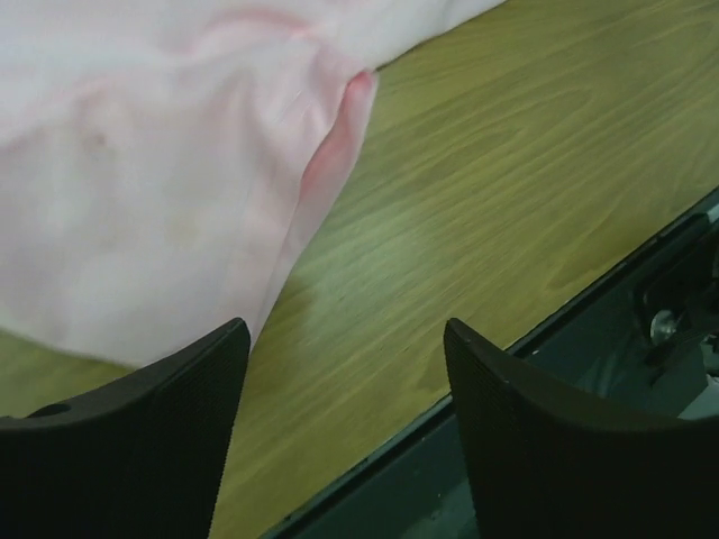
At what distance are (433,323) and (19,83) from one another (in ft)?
0.659

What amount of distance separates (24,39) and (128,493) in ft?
0.532

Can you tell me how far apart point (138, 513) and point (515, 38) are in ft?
0.909

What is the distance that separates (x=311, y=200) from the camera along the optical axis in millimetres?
201

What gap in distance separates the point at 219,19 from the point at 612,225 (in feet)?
0.872

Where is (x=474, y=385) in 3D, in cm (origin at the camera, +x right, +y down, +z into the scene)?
(2.7, 2.7, 10.7)

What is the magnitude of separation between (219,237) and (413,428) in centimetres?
14.1

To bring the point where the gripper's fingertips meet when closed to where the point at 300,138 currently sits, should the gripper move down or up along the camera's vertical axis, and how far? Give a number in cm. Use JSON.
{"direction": "up", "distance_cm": 7.2}

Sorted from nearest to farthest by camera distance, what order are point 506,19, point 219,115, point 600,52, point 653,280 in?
point 219,115
point 506,19
point 600,52
point 653,280

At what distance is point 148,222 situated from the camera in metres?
0.173

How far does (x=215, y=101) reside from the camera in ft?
0.584

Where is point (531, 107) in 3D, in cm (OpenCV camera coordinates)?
(10.0, -9.9, 25.7)

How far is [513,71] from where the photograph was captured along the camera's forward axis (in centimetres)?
25.0

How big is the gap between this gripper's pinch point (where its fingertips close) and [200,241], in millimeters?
77

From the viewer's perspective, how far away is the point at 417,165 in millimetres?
226

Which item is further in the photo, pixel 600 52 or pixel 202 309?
pixel 600 52

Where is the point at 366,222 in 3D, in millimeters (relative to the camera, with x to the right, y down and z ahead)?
(2, -25, 215)

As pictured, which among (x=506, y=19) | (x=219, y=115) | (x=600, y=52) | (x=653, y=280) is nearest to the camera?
(x=219, y=115)

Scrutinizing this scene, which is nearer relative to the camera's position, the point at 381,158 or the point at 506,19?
the point at 381,158

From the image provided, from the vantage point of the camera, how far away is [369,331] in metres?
0.220

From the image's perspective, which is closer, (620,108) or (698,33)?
(620,108)

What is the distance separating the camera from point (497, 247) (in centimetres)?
25.2

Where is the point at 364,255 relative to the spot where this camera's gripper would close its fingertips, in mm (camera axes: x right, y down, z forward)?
(7, -28, 67)

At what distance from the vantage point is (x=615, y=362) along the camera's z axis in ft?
0.988

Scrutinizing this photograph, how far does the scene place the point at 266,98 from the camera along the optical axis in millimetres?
173

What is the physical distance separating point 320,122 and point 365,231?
0.205ft

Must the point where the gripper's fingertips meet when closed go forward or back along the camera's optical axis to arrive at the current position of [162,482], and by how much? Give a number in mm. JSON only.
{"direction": "back", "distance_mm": 65}
